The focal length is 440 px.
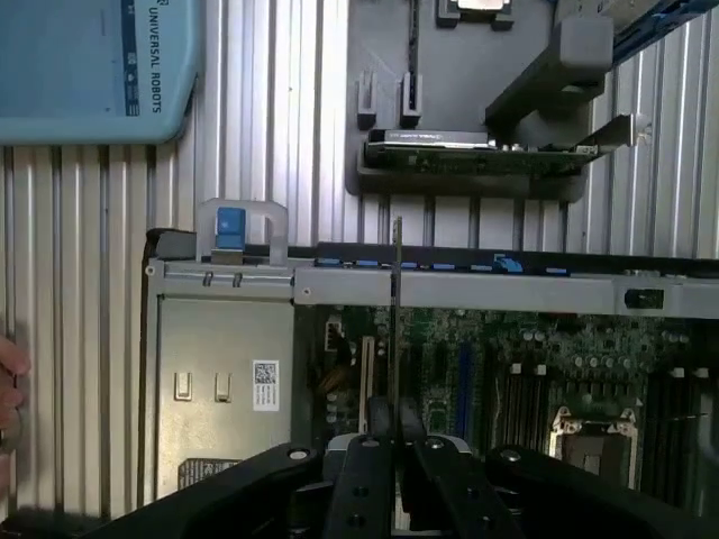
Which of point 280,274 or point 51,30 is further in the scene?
point 51,30

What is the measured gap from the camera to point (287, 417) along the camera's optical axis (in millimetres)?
220

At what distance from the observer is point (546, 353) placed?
1.218 feet

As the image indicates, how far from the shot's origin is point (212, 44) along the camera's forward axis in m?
0.372

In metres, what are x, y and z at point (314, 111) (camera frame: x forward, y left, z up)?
(0.379, 0.038, 0.140)

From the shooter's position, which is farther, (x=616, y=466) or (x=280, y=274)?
(x=616, y=466)

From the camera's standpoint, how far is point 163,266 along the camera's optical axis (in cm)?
21.2

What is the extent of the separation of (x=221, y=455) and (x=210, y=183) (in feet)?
0.780

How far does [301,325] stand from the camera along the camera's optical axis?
0.832 feet

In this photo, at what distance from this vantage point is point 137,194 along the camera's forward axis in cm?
37.6

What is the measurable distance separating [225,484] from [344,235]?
12.06 inches

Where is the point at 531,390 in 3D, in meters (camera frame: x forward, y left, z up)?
(0.369, -0.145, -0.097)

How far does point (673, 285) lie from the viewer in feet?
0.714

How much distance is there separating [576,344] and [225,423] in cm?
29.4

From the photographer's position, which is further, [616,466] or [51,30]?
[616,466]

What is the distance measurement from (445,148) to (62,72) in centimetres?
30.1

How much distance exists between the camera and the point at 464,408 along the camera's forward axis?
364 millimetres
